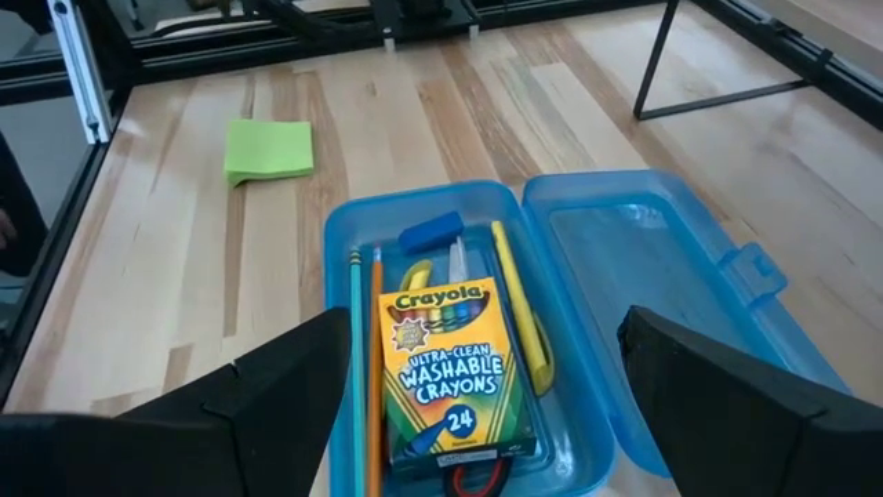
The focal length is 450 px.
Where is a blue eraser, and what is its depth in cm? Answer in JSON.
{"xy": [432, 231], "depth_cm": 34.4}
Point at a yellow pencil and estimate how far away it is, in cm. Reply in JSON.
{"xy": [518, 311], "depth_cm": 30.1}
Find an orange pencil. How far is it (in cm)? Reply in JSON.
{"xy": [375, 374], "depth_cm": 26.6}
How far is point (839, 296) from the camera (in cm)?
30.9
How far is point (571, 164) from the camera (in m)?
0.411
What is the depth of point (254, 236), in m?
0.370
